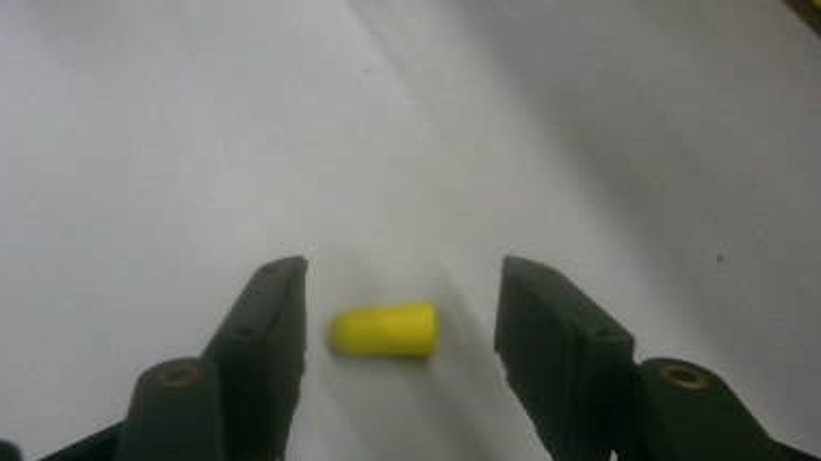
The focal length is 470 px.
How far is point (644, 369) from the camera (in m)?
0.066
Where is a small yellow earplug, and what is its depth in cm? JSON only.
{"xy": [384, 330], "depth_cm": 10.9}
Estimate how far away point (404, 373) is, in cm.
11.8
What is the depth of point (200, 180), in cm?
13.3
